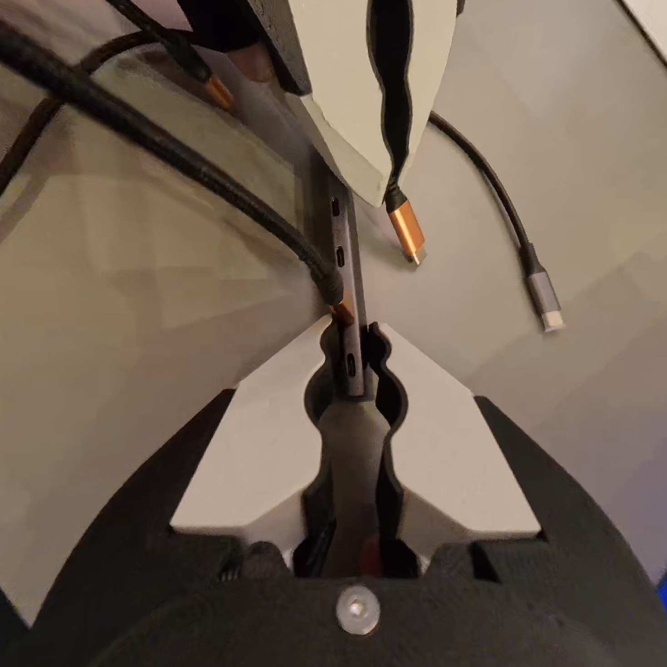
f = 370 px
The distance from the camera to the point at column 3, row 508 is 115 mm.
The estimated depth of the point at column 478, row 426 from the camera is 81 mm.
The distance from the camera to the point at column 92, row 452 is 124 mm.
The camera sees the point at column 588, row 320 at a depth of 182 mm.
